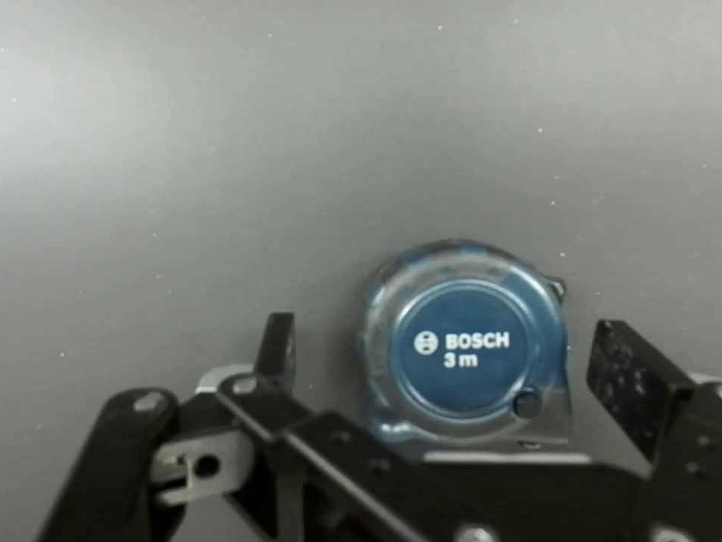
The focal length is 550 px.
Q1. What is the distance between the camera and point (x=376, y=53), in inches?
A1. Roughly 7 inches from the viewpoint.

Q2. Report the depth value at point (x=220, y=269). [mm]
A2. It's about 191 millimeters away.

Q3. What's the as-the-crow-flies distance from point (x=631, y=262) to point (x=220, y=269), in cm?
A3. 14 centimeters

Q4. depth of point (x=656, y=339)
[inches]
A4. It's about 8 inches away.

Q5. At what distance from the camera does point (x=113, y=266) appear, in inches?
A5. Looks like 7 inches.

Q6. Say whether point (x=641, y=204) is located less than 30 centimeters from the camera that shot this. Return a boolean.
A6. True

